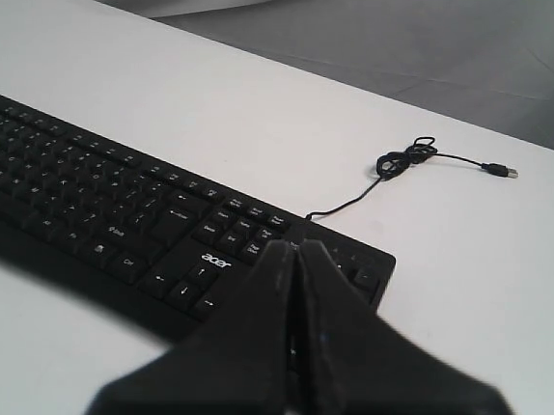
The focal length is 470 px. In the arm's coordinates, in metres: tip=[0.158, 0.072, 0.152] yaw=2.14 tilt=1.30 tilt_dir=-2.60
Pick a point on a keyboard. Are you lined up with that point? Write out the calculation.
Keyboard: at (125, 206)
Where the gripper would land if lowered vertically: below the picture
Error right in the picture ≈ -0.105 m
Error up in the picture ≈ 0.205 m
Picture right, in the arm's axes = (cos(yaw), sin(yaw)) = (cos(2.14), sin(2.14)) = (-0.539, 0.842)
Picture up, in the arm's axes = (-sin(yaw), cos(yaw)) = (-0.842, -0.539)
Move = error right · picture right + error up · picture up = -0.105 · (-0.539, 0.842) + 0.205 · (-0.842, -0.539) = (-0.116, -0.199) m
New position = tip + move = (0.158, 0.072) + (-0.116, -0.199) = (0.042, -0.127) m
Distance to move = √((-0.116)² + (-0.199)²) = 0.230 m
Lined up (within 0.02 m)? 0.230 ≥ 0.02, so no
